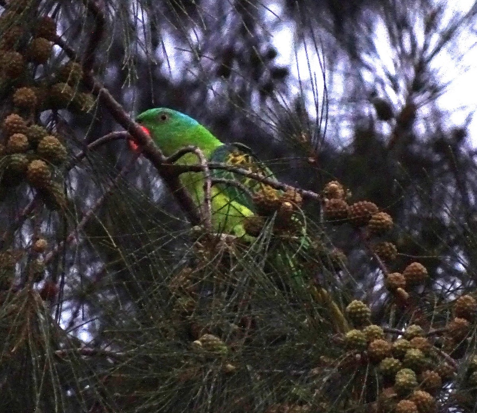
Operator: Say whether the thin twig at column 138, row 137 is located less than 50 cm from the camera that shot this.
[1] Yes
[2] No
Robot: [2] No
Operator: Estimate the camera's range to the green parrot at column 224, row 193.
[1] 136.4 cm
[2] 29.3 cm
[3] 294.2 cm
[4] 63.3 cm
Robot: [1] 136.4 cm
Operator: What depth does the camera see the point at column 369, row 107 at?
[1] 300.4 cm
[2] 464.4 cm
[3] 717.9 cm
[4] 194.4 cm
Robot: [4] 194.4 cm
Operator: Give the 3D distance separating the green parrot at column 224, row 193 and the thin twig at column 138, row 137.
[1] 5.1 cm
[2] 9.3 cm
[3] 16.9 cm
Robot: [3] 16.9 cm
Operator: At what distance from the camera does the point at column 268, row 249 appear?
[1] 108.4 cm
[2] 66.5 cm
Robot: [1] 108.4 cm
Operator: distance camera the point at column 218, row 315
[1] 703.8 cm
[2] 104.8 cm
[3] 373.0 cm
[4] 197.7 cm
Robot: [2] 104.8 cm
